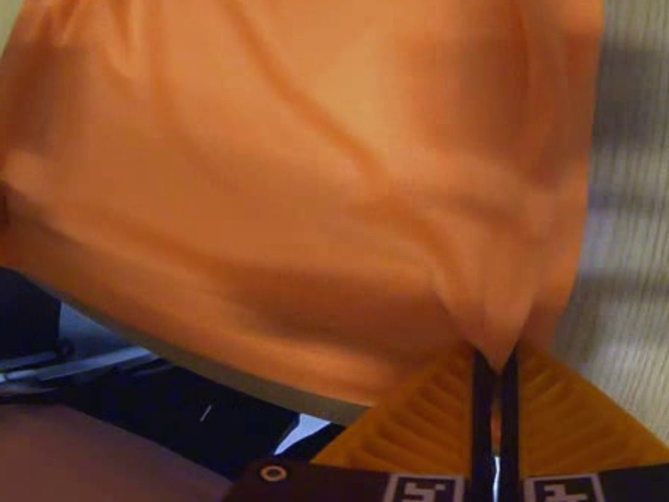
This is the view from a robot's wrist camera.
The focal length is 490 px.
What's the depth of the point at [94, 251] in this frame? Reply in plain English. Approximately 202 millimeters.
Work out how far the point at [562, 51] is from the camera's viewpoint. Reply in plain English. Around 123 millimeters.
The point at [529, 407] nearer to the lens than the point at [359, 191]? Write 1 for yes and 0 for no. 1
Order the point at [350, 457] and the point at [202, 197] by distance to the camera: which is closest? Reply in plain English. Should be the point at [350, 457].
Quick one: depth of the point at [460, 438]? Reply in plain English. It's 100 millimeters away.
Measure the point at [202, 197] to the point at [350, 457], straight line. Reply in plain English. I'd say 118 millimeters.
